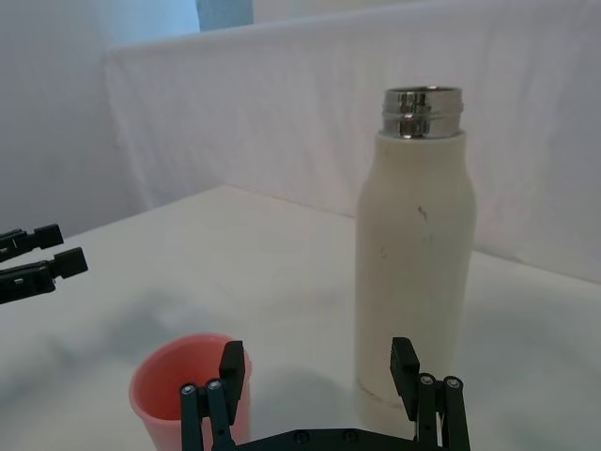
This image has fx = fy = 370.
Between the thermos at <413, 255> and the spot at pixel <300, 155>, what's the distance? 49.0 cm.
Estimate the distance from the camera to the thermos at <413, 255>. 19.7 cm.
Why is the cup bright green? The cup isn't green; it's pinkish red.
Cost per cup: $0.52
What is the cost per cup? $0.52
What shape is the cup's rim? round
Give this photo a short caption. Bottle and cup on a white table
